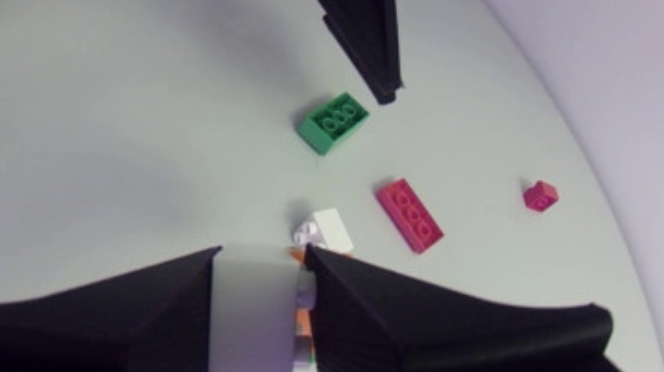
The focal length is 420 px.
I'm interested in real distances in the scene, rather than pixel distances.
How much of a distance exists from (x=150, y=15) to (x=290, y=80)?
152 millimetres

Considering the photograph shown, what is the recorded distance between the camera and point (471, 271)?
0.364 meters

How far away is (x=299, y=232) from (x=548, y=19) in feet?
2.382

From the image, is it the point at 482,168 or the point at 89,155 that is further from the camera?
the point at 482,168

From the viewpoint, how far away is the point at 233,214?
0.285 meters

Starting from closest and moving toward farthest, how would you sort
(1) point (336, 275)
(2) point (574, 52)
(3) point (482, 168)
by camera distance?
1. (1) point (336, 275)
2. (3) point (482, 168)
3. (2) point (574, 52)

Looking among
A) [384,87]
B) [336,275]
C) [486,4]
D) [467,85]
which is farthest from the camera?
[486,4]

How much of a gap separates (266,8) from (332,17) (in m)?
0.281

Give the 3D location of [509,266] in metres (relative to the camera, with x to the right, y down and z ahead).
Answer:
(0.181, 0.083, 0.393)

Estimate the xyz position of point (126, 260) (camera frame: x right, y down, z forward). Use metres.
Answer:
(-0.123, 0.048, 0.232)

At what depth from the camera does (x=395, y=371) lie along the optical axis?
2.00 inches

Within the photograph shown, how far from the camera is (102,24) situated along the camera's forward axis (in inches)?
12.58

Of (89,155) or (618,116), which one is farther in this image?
(618,116)

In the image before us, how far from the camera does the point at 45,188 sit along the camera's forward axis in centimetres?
22.5

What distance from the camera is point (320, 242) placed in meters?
0.275

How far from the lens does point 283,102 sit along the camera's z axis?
36.8cm

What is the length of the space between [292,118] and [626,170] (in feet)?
1.931

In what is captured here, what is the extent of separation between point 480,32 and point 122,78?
2.118ft

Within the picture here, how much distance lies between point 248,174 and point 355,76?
0.193 metres

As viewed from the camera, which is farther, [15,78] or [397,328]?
[15,78]

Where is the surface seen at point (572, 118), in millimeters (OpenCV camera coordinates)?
(455, -112, 687)

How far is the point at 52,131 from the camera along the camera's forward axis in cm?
24.7

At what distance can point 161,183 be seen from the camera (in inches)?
10.64
